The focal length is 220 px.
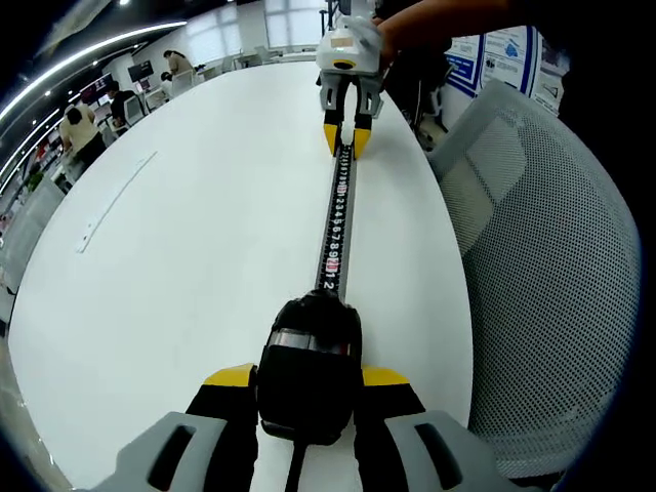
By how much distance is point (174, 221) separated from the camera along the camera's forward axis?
0.241 m

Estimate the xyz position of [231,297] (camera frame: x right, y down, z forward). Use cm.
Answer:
(-7.9, 3.5, 18.6)

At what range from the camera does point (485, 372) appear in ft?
0.471

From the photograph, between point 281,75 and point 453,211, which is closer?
point 453,211

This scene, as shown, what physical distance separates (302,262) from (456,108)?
267.3 centimetres

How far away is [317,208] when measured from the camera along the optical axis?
0.789ft

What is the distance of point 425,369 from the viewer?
147 millimetres

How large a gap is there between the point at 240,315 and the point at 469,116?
413 millimetres

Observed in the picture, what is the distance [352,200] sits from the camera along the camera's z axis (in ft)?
0.796

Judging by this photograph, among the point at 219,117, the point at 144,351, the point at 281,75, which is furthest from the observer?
the point at 281,75

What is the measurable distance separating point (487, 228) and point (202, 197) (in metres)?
0.369

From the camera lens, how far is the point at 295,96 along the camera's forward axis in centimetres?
49.1

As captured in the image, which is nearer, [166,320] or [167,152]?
[166,320]

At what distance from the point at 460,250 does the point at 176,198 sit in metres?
0.397

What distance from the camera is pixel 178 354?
0.509 ft

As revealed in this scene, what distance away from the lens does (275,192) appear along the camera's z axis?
0.258 metres

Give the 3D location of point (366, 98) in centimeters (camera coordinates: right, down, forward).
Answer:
(6.6, -21.8, 23.1)
